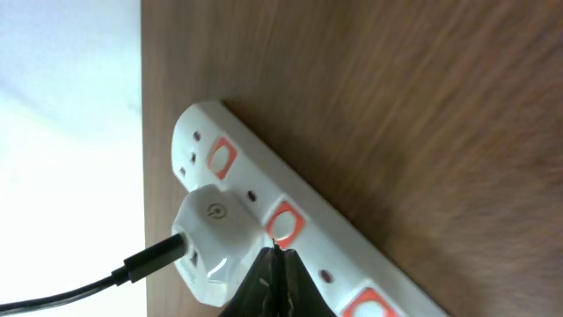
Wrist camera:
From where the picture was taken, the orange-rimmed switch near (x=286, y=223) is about 143 mm away.
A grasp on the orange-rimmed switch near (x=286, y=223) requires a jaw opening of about 16 mm.
